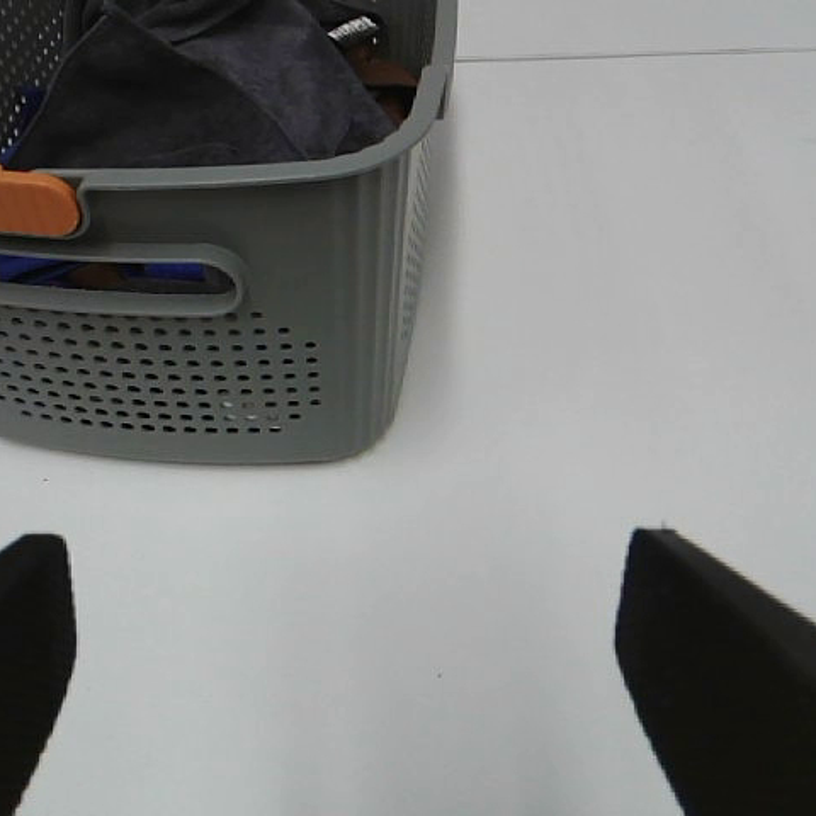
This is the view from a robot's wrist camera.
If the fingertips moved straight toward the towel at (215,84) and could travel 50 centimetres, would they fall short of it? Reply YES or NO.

NO

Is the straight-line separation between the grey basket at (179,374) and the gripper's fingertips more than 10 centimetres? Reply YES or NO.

YES

